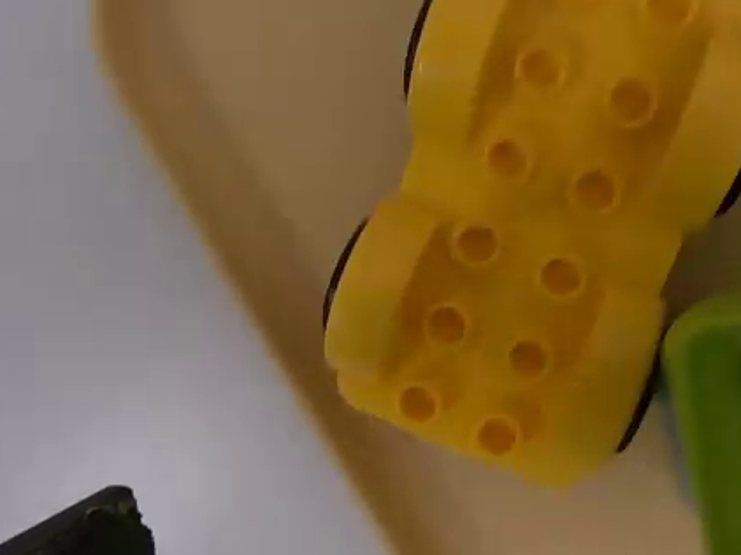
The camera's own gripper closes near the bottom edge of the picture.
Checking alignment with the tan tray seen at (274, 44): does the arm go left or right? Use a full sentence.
Measured against the claw, the tan tray seen at (274, 44) lies left.

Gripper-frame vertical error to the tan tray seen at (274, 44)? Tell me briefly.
It's 53 mm up in the gripper's frame.

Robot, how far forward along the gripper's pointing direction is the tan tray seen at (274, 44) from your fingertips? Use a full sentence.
The approach depth from the fingertips to the tan tray seen at (274, 44) is about 86 mm.

